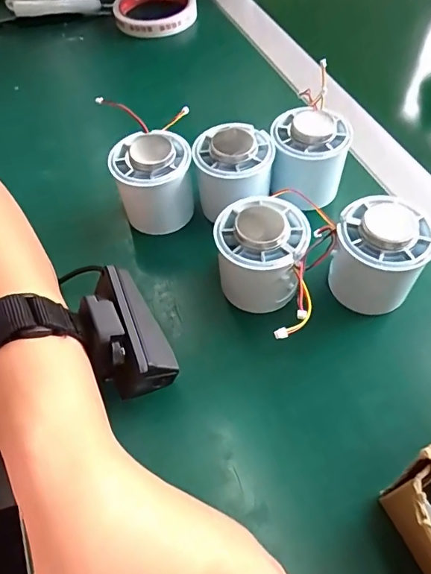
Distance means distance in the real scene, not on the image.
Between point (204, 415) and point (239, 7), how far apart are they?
0.532 m

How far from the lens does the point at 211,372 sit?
271mm

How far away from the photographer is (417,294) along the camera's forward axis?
0.970ft

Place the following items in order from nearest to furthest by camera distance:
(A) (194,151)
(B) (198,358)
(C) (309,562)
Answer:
(C) (309,562), (B) (198,358), (A) (194,151)

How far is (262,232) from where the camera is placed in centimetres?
25.3

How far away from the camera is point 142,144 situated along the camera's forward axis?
12.16 inches

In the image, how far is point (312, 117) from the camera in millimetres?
312

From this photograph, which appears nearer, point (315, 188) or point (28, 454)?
point (28, 454)

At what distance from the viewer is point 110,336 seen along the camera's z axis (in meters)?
0.225

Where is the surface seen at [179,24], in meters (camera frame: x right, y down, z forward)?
(-0.039, -0.286, 0.492)

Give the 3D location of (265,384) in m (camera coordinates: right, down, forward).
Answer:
(0.030, 0.057, 0.267)

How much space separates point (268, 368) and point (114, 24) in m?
0.463

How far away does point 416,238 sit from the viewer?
0.252 m

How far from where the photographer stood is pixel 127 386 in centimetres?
23.6

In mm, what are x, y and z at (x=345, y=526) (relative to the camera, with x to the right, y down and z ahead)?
(64, 117, 222)

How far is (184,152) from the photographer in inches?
11.98

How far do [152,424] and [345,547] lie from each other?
11.3 cm

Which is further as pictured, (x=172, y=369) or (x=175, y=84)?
(x=175, y=84)

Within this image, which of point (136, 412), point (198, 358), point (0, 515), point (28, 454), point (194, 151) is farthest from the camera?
point (0, 515)

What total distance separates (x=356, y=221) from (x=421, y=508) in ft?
0.510

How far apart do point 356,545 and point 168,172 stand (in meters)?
0.236

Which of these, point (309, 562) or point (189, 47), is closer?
point (309, 562)

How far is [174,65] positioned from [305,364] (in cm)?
39.7
